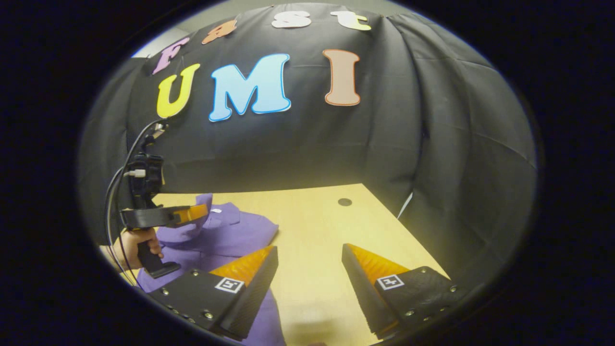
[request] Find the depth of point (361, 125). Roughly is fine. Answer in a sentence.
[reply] Point (361, 125) sits about 555 mm away.
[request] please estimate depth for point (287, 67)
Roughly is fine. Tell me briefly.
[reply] Depth: 426 mm.
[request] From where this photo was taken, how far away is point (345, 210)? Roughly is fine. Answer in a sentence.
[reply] It's about 478 mm away.
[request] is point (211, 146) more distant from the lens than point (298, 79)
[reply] yes
